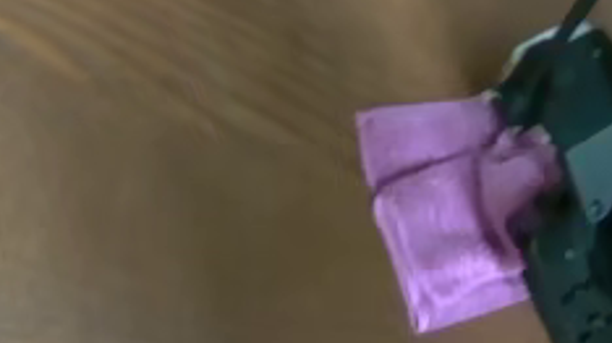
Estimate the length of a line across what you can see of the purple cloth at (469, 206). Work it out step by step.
Real size ≈ 12.2 cm
Endpoints: (446, 103), (493, 310)
Size in pixels = √((493 − 446)² + (310 − 103)²) = 212 px
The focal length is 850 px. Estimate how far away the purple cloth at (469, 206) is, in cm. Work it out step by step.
Distance = focal length × real size / size in pixels = 850 × 12.2 / 212 = 48.9 cm
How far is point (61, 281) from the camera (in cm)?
39.7
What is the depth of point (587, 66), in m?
0.345
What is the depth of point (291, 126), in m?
0.470
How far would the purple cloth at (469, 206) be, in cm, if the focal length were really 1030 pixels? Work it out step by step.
Distance = focal length × real size / size in pixels = 1030 × 12.2 / 212 = 59.3 cm
